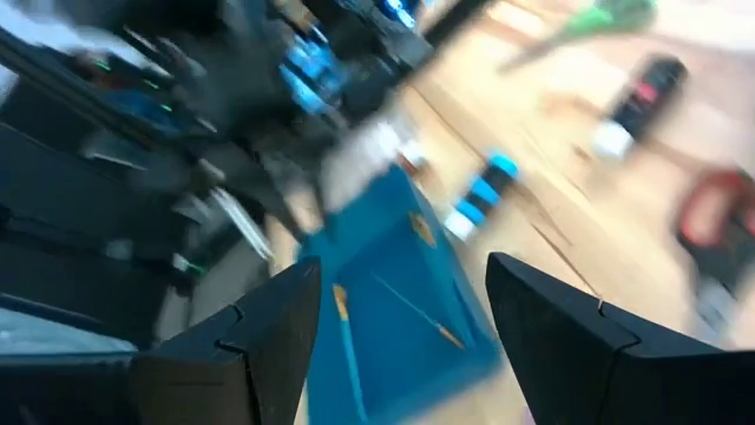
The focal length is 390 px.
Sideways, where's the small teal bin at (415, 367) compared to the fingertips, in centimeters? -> 2.9 cm right
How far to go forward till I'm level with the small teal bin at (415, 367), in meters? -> 0.206 m
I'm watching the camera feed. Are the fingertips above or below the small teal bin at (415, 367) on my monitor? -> above
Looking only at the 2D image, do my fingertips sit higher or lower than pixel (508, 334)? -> higher
